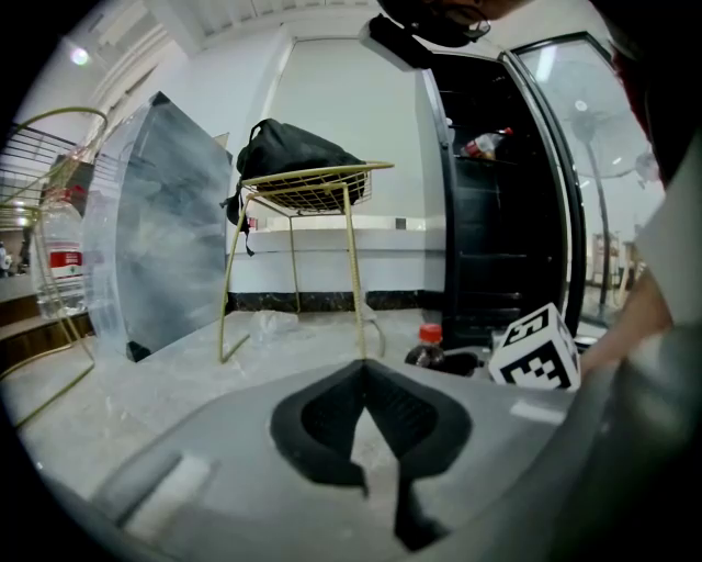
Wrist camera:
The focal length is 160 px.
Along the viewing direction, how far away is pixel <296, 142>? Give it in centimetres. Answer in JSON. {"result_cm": 31.5}
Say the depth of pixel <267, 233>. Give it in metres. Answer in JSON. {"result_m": 0.724}
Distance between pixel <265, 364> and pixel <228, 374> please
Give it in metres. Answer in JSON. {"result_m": 0.091}
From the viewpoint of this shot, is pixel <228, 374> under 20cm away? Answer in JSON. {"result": false}
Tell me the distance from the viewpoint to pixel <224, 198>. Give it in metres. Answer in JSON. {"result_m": 0.620}
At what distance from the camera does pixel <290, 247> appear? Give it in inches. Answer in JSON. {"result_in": 29.1}
